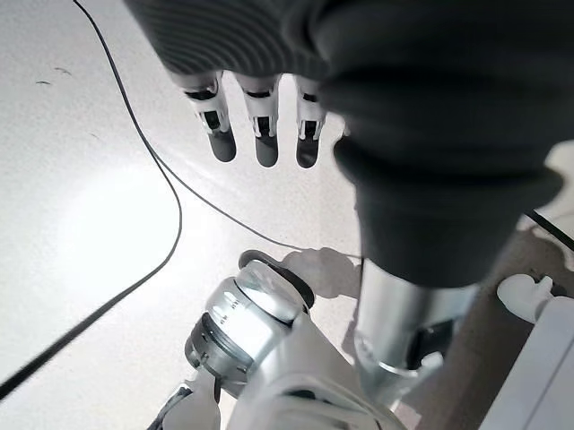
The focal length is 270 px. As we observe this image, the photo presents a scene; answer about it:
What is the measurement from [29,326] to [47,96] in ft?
1.64

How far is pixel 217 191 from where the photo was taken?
0.63 meters

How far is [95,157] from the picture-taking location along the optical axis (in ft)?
2.00

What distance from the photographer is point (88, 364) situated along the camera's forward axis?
58.9cm

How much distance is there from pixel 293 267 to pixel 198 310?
23.1 cm

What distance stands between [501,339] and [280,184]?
64.7 centimetres

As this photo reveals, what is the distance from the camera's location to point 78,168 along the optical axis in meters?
0.61

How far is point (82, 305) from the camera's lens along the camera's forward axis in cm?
59.3

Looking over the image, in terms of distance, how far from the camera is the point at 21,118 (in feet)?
1.98

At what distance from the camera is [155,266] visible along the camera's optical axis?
23.72 inches

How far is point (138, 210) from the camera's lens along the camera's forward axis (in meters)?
0.61

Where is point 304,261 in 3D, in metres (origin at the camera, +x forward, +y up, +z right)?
(0.642, -0.057, 0.048)

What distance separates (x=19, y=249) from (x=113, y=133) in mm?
320

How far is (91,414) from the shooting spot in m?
0.58

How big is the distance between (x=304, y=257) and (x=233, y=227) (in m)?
0.18

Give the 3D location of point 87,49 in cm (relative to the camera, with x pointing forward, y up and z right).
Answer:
(61.6, 41.4, -43.5)

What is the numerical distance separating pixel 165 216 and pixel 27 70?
43.8cm

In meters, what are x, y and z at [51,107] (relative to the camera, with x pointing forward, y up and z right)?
(0.608, 0.283, -0.507)
